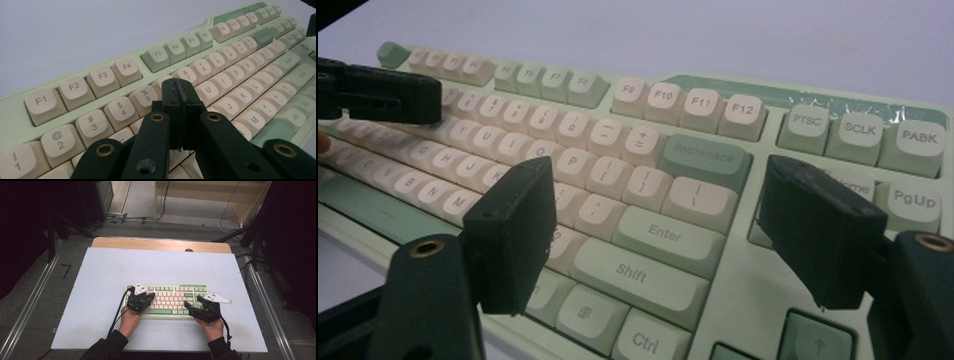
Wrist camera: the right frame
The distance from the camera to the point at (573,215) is 0.138 metres.
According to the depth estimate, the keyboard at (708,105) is 0.147 metres from the camera.
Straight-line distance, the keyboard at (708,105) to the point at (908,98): 0.122 metres.
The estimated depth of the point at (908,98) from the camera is 0.178 metres.
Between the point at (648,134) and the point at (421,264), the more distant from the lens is the point at (648,134).
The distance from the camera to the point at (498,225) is 0.066 metres.
